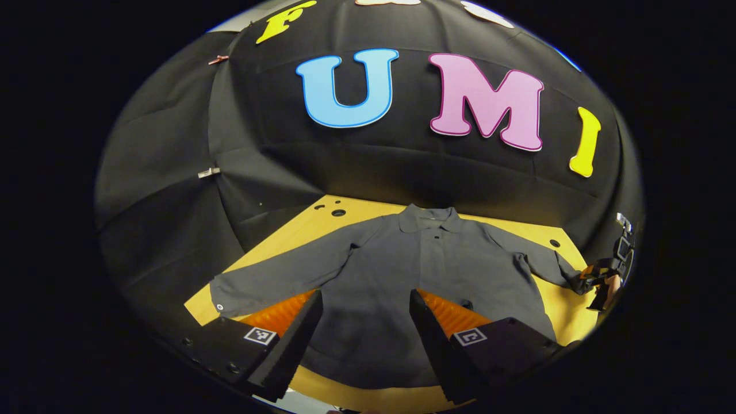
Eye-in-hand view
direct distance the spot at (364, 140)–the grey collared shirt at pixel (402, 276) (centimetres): 47
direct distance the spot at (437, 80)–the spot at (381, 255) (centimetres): 56
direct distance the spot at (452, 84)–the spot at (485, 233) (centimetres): 51
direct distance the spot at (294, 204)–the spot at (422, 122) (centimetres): 66
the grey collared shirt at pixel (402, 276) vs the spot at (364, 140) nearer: grey collared shirt at pixel (402, 276)
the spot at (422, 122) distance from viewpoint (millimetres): 453
